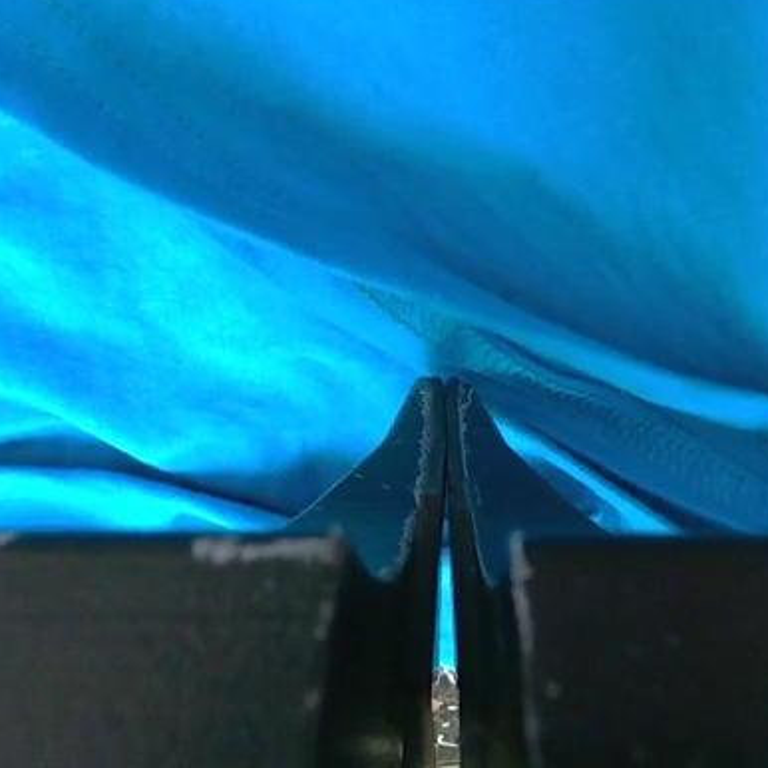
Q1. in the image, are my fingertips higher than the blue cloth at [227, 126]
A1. No.

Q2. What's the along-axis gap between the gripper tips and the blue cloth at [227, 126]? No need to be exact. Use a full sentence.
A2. The forward offset of the blue cloth from the gripper's fingertips along the approach axis is 23 mm.

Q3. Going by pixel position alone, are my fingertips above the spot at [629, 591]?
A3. Yes.

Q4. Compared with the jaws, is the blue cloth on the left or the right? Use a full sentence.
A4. With the gripper as reference, the blue cloth sits to the left.

